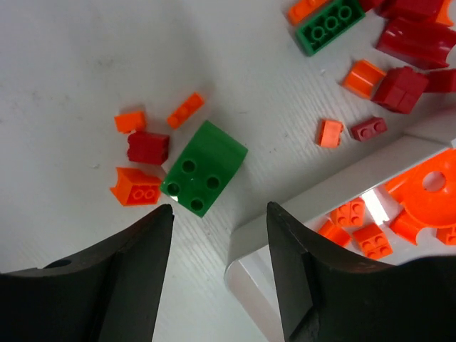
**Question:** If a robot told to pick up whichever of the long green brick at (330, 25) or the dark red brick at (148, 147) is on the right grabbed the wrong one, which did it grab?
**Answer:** the dark red brick

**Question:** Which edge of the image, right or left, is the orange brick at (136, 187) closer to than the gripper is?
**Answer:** left

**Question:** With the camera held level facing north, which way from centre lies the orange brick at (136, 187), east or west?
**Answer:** west

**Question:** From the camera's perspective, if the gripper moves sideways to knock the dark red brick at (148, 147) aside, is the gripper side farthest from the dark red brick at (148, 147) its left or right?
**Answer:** right

